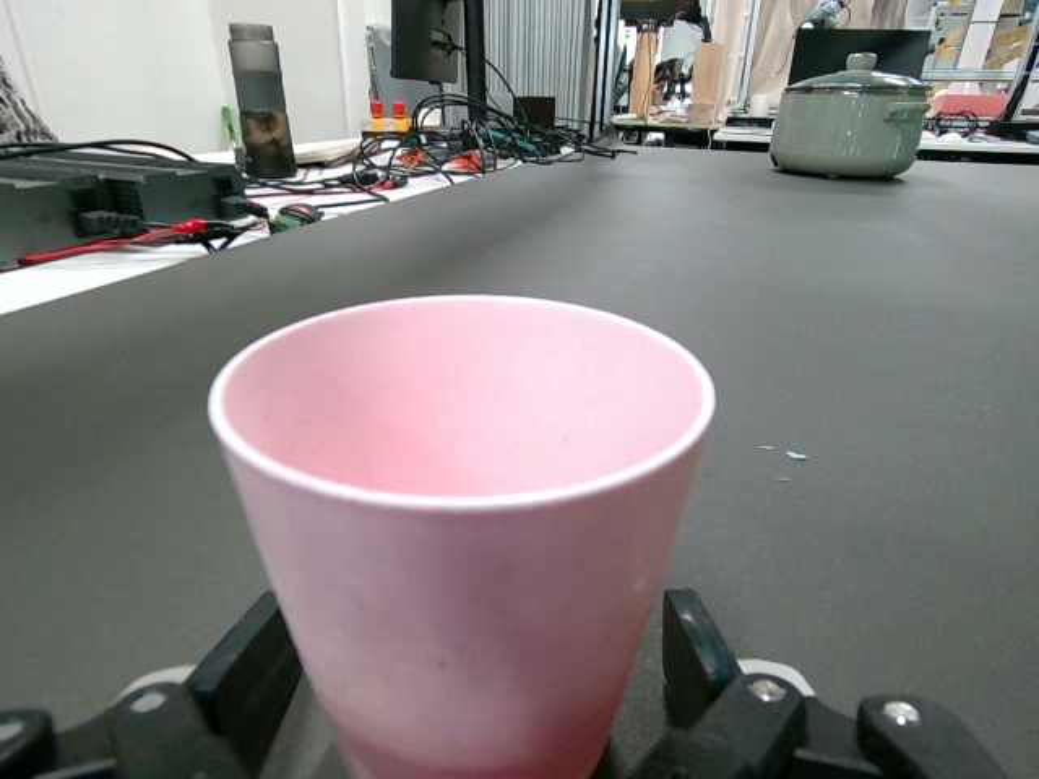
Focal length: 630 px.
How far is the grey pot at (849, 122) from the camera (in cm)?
101.2
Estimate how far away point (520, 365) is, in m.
0.131
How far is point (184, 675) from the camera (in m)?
0.139
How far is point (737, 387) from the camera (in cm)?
29.1
